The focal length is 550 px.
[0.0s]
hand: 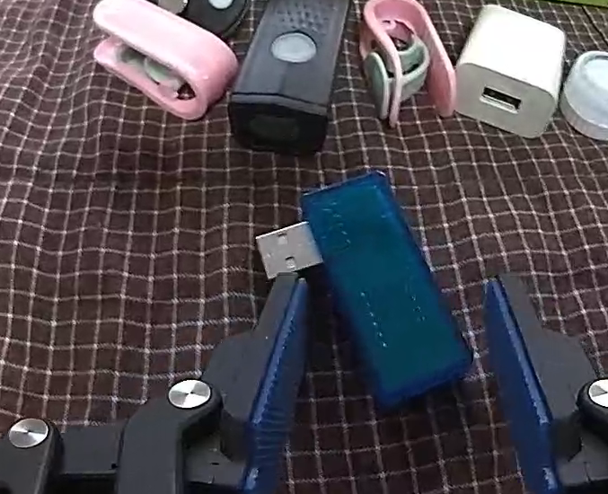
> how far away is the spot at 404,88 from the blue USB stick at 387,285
0.067 metres
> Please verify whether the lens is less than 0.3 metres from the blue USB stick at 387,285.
yes
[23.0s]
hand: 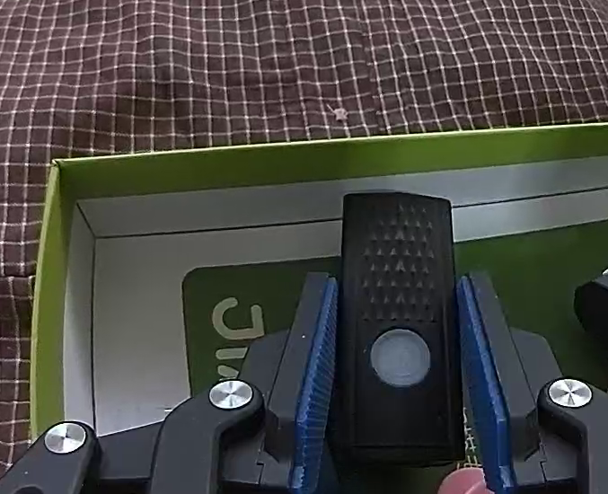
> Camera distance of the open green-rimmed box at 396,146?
0.129 metres
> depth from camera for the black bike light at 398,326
0.119 metres
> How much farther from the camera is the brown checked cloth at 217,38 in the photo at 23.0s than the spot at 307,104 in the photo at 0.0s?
0.047 metres
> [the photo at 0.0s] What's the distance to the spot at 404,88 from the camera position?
0.155 metres
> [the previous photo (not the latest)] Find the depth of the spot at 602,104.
0.150 metres
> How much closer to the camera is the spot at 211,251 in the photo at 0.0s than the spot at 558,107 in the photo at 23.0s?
0.046 metres
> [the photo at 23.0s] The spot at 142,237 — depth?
0.147 metres
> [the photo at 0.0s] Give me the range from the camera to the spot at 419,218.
0.143 metres
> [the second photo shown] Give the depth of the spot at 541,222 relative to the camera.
0.156 metres
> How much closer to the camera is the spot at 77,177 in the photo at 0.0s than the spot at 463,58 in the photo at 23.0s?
0.036 metres
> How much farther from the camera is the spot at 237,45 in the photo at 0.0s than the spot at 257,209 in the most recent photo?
0.031 metres
